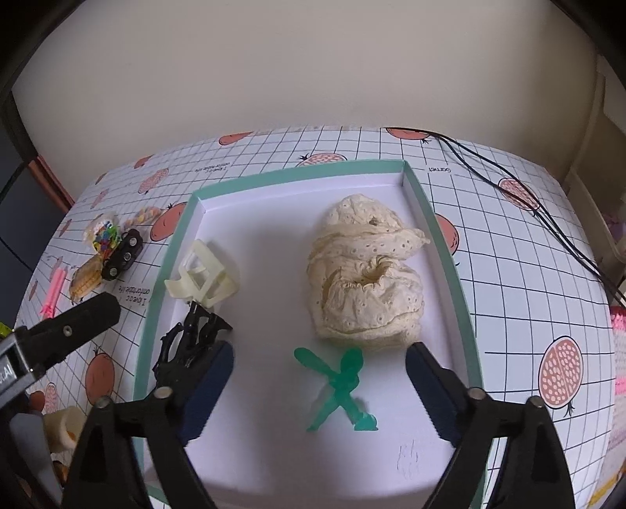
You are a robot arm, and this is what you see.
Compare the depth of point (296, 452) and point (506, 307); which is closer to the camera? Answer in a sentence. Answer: Of point (296, 452) and point (506, 307), the one in front from the camera's view is point (296, 452).
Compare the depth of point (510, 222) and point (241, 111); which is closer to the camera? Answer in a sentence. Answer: Of point (510, 222) and point (241, 111), the one in front from the camera's view is point (510, 222).
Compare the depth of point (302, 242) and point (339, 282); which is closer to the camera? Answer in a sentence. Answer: Of point (302, 242) and point (339, 282), the one in front from the camera's view is point (339, 282).
